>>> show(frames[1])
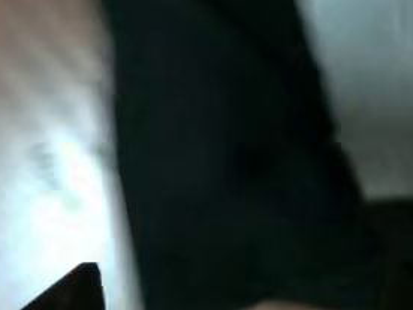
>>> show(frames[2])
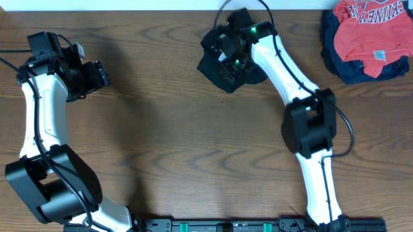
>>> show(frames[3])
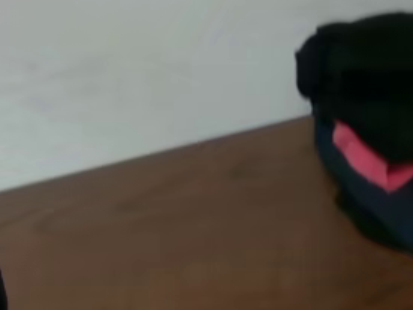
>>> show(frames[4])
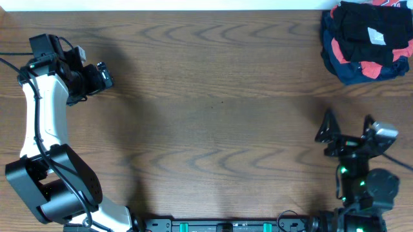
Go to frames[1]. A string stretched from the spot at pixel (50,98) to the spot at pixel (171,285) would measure 77 mm.
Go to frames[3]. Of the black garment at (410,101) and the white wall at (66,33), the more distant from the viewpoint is the white wall.
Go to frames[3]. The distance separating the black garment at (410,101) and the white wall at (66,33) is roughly 408 mm.
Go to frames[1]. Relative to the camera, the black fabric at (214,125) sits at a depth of 157 mm.
